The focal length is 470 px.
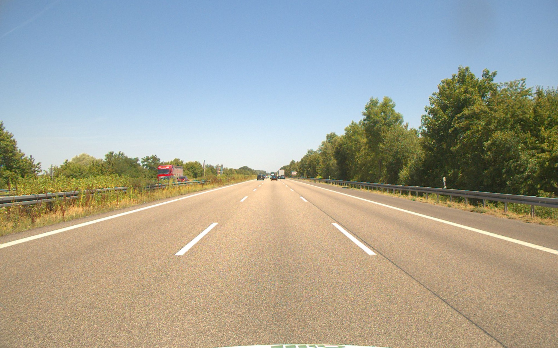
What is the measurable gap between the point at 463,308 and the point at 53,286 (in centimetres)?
525

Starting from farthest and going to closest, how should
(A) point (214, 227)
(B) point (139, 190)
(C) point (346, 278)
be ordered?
(B) point (139, 190) > (A) point (214, 227) > (C) point (346, 278)

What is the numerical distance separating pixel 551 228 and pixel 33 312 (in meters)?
13.5

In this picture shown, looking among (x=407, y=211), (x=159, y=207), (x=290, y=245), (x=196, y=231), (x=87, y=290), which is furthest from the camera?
(x=159, y=207)

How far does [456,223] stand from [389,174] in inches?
1258

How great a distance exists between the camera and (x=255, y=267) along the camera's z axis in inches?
304

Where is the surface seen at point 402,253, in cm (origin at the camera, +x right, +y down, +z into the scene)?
(231, 152, 908)

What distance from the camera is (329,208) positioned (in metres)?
20.9

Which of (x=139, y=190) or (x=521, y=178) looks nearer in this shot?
(x=521, y=178)

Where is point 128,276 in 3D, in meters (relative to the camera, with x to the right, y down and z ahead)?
(-2.28, 1.49, 6.92)

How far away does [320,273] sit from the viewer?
23.7ft

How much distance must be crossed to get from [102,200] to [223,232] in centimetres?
1045

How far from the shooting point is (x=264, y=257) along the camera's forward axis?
8.61 metres

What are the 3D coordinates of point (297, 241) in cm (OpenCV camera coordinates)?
(32, 152, 1068)

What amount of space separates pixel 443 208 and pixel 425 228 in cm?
821

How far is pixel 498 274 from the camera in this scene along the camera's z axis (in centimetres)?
720

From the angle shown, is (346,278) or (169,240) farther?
(169,240)

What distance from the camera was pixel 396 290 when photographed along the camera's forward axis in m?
6.24

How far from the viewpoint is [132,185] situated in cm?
2672

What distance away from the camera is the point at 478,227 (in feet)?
44.8

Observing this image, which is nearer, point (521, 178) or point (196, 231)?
point (196, 231)

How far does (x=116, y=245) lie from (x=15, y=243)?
2.29 metres

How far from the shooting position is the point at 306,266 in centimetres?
781
